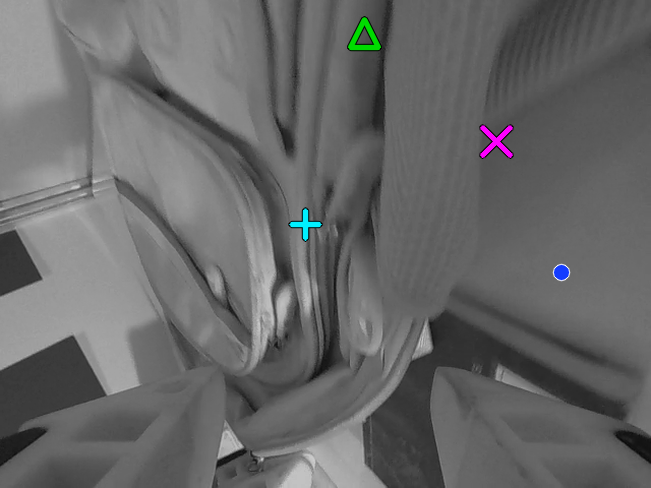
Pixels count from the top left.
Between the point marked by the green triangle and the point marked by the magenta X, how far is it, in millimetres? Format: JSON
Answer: {"result_mm": 65}
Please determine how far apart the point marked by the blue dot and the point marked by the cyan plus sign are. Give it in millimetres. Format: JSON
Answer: {"result_mm": 92}
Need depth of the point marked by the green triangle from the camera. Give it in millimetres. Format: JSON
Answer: {"result_mm": 101}
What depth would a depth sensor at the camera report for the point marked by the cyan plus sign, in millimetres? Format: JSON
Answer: {"result_mm": 141}
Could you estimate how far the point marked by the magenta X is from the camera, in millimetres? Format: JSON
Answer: {"result_mm": 138}
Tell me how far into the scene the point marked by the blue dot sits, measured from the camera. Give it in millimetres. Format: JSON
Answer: {"result_mm": 140}
